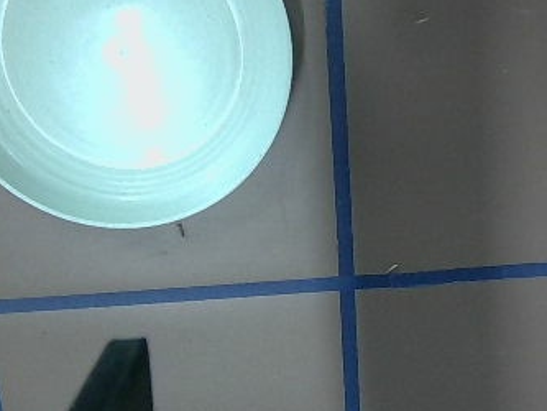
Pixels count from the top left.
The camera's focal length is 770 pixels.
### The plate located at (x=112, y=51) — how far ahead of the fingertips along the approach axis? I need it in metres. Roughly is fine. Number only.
0.29

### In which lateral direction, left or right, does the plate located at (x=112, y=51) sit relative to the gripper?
left

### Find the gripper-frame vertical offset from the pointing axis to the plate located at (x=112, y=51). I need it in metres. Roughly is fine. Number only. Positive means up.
0.04

